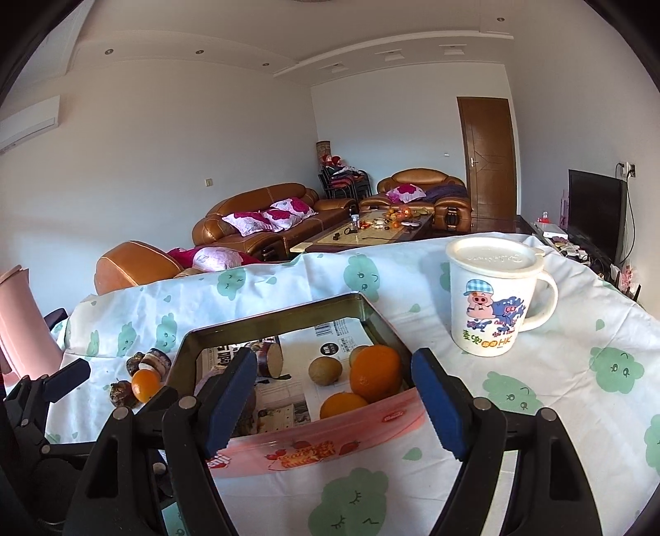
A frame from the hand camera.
Estimate the camera's range to point <271, 237>. Report lengths in centimetres.
224
Estimate the camera's range to point <331, 144>. Report lengths in centimetres.
418
Estimate the camera's range to point <138, 344>. Report lengths in centimetres.
29
Estimate the camera's range to point <262, 89>. Report lengths in centimetres.
290
Estimate the camera's range to point <543, 345>. Report lengths in centimetres.
19
Estimate the camera's range to point <230, 319>. Report lengths in centimetres.
31
From where this photo was taken, how far away is point <227, 267>, in centimetres?
131
Tell me how far it is between point <331, 144> and point <230, 319>. Report lengths in centimetres.
467
